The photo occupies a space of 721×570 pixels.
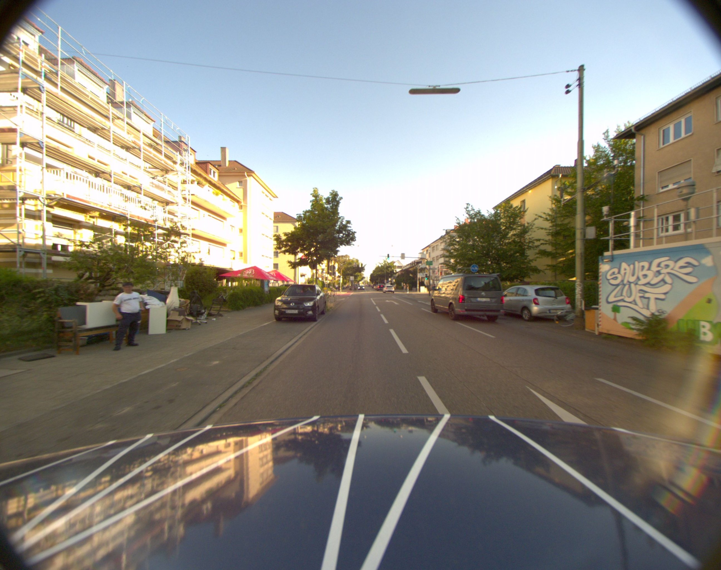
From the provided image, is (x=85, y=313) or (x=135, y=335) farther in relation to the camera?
(x=135, y=335)

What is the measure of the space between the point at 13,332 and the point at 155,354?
2.54 meters

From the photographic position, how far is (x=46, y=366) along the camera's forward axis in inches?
200

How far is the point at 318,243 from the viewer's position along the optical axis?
13.8 m

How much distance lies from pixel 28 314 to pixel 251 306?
33.5ft

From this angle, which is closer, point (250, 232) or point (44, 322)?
point (44, 322)

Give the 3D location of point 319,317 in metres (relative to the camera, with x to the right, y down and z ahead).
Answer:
(-2.14, 1.52, 12.84)

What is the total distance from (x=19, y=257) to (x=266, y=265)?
79.9ft

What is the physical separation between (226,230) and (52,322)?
76.7 ft

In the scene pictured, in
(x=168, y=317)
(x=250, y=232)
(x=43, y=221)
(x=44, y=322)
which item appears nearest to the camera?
(x=44, y=322)

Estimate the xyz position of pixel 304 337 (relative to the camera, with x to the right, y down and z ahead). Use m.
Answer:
(-1.86, 1.60, 8.21)

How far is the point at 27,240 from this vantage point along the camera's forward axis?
982 centimetres

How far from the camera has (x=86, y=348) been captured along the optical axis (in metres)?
6.12

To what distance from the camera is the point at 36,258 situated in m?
10.00

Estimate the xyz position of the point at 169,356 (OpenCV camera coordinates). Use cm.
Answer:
(-446, 159, 586)

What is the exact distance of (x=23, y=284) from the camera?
19.7 feet

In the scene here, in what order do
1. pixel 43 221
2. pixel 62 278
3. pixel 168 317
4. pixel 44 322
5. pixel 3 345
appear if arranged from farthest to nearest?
pixel 62 278 → pixel 43 221 → pixel 168 317 → pixel 44 322 → pixel 3 345

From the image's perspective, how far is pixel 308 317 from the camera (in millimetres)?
10290

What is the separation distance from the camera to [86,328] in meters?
5.57

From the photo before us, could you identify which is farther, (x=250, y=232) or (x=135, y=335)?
(x=250, y=232)

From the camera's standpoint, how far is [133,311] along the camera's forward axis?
605 centimetres

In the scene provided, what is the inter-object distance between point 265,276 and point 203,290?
755 cm

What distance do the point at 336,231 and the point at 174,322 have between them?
8101 millimetres
